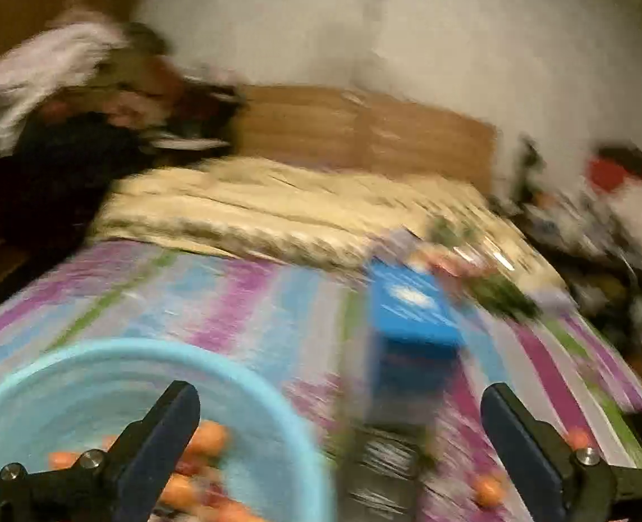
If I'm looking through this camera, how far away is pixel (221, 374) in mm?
326 mm
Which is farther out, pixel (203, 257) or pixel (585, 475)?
pixel (203, 257)
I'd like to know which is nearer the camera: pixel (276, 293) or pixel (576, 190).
pixel (276, 293)
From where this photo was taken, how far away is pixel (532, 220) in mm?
1347 mm
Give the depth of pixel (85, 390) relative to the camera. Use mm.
302 mm
